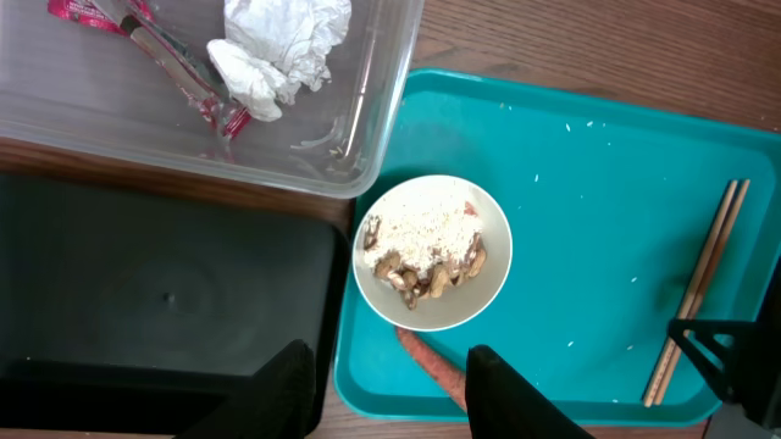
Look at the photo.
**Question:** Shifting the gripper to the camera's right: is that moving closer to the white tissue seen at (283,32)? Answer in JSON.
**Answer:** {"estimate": "no"}

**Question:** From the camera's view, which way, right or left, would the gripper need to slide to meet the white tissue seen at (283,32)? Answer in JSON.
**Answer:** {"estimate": "left"}

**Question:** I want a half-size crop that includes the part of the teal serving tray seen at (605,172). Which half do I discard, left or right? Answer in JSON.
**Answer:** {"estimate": "left"}

